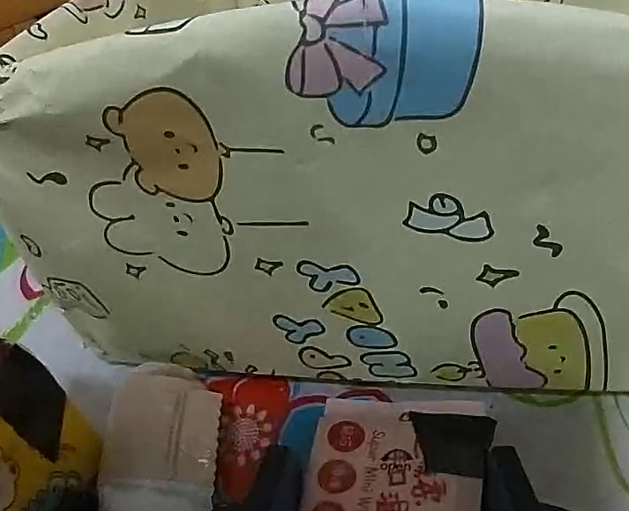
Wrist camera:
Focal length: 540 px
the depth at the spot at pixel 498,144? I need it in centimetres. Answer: 7.9 cm
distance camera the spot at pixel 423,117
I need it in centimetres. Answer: 7.9 cm
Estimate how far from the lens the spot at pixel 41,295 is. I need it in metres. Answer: 0.199 m
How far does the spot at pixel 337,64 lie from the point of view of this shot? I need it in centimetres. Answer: 7.6 cm
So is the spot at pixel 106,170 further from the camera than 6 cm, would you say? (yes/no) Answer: yes
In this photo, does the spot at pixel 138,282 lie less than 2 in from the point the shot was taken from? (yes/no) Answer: no
